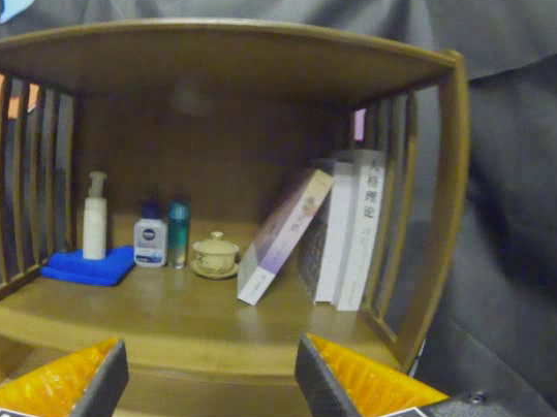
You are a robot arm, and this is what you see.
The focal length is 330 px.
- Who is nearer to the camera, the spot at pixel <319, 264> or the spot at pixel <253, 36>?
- the spot at pixel <253, 36>
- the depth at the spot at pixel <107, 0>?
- 0.742 m
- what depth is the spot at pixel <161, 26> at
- 0.244 m
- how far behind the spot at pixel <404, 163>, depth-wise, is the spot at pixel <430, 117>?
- 0.493 m
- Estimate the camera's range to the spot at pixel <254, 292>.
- 0.469 m
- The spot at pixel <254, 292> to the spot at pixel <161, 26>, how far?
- 0.406 m
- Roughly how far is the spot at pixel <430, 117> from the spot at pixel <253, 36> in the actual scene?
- 0.800 m
